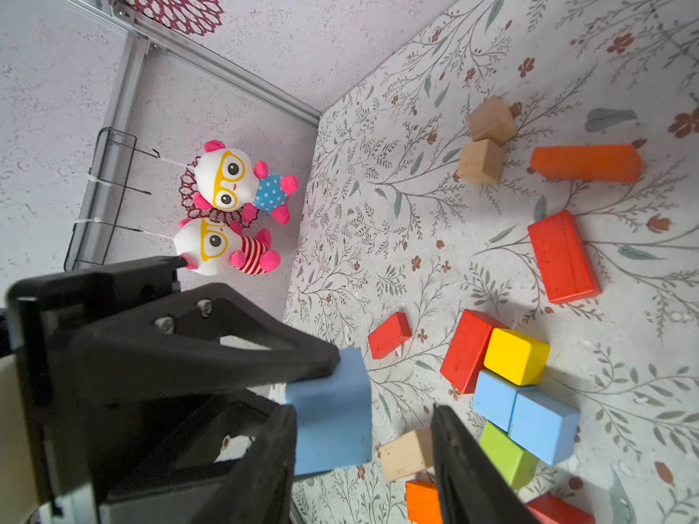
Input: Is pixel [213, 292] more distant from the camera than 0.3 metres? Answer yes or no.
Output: no
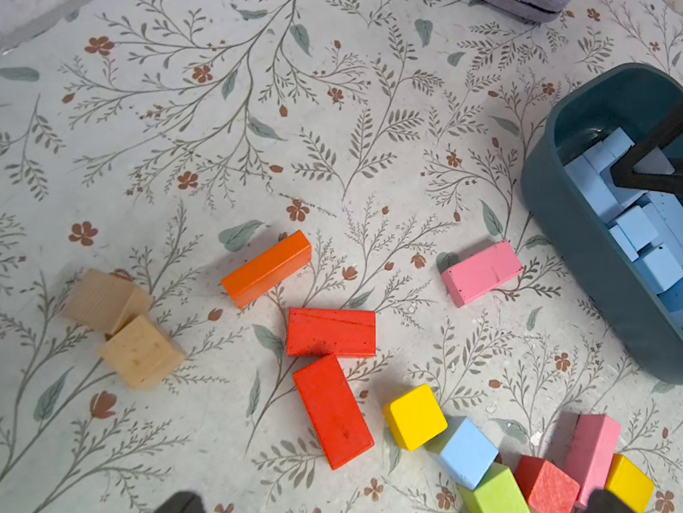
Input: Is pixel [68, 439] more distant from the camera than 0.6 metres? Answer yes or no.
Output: no
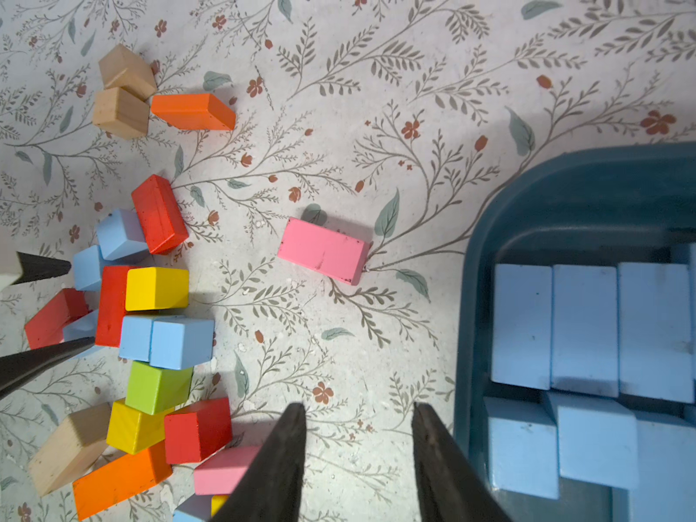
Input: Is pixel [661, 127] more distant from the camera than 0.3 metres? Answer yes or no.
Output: no
